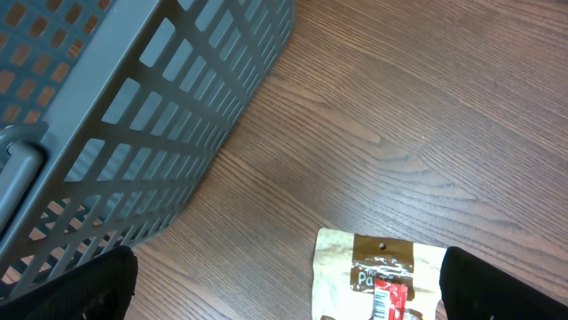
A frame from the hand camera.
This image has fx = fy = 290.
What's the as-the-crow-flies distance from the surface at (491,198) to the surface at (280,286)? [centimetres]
27.9 centimetres
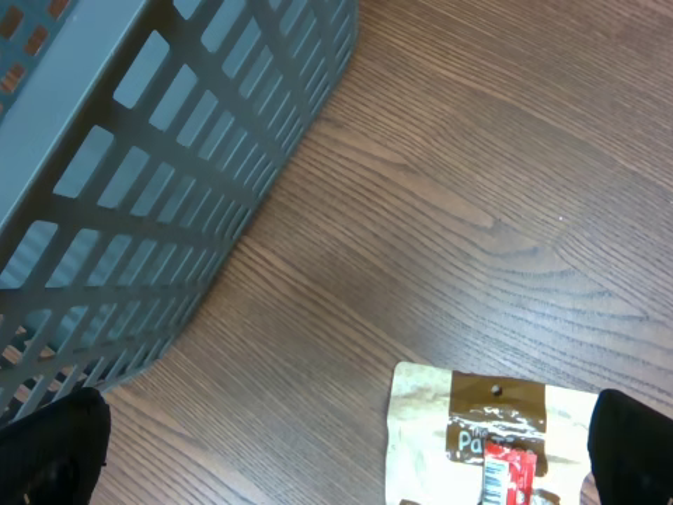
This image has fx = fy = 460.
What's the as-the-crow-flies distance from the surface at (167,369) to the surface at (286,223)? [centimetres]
16.0 centimetres
